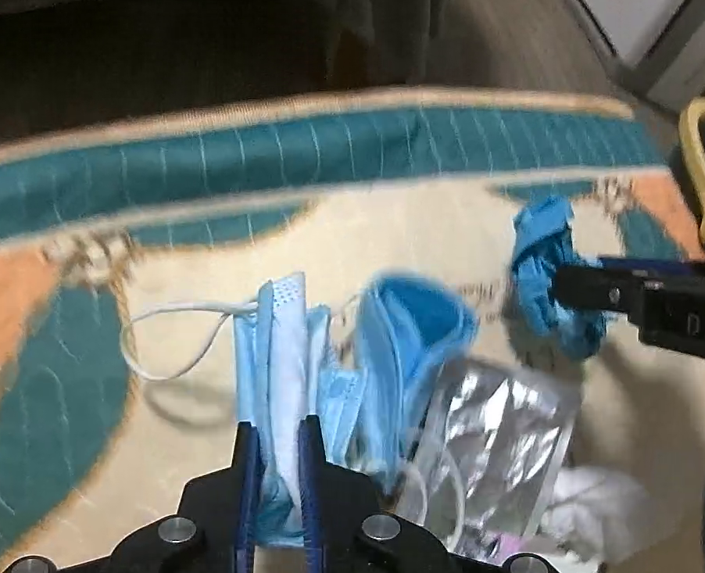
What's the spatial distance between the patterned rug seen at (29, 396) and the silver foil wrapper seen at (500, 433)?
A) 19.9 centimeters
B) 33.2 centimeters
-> A
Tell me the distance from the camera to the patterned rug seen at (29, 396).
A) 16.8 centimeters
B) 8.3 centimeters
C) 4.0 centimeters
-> A
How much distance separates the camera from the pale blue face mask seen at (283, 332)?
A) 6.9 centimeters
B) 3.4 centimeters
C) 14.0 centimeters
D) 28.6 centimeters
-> C
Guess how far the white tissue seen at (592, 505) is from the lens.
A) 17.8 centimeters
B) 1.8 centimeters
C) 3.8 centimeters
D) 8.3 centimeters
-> A
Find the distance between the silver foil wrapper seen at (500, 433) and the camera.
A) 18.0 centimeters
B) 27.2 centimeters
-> A
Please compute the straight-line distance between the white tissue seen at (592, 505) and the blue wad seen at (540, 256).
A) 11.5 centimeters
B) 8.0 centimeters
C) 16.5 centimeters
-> A
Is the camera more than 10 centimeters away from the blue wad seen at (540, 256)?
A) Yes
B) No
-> A
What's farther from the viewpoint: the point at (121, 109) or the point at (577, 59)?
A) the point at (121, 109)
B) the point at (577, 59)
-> B
